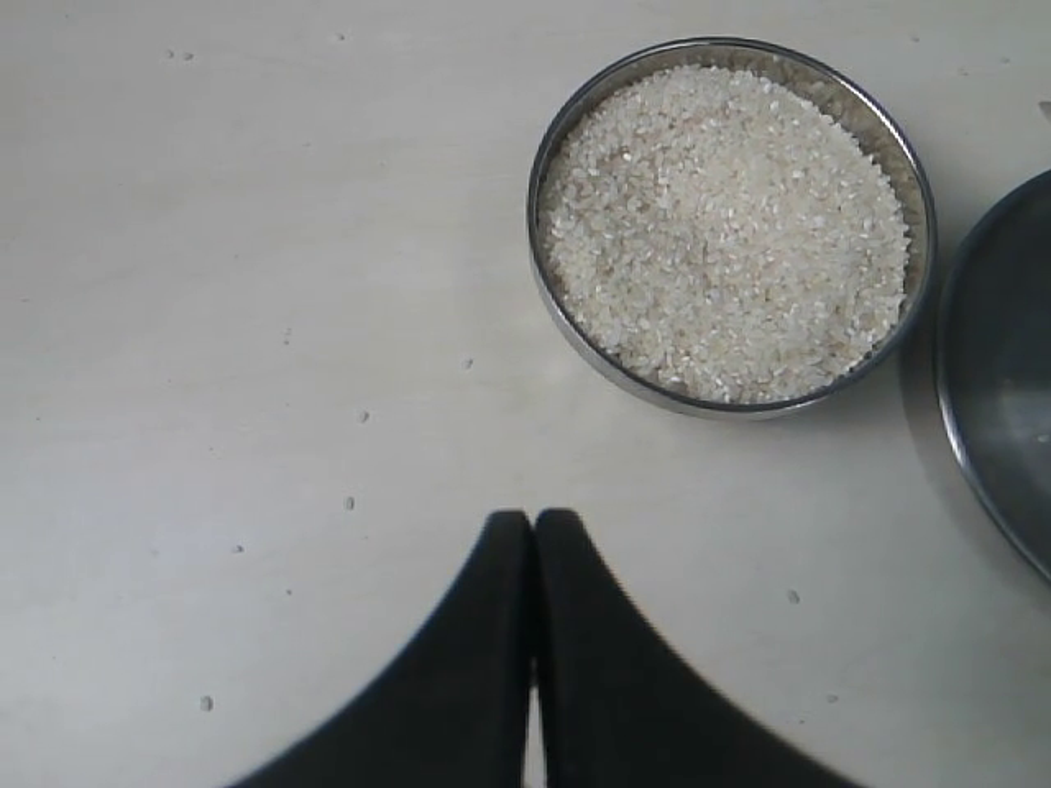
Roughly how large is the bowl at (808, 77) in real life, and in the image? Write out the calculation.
Actual size ≈ 13.8 cm
Edges: (527, 228), (935, 228)
Size in pixels = 935 - 527 = 408 px
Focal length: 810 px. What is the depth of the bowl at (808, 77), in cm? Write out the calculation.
Depth = focal length * actual size / size in pixels = 810 * 13.8 / 408 = 27.4 cm
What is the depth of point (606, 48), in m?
0.37
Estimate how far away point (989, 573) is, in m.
0.30
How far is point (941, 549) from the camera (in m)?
0.31
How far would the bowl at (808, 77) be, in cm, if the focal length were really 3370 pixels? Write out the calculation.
Depth = focal length * actual size / size in pixels = 3370 * 13.8 / 408 = 114.0 cm
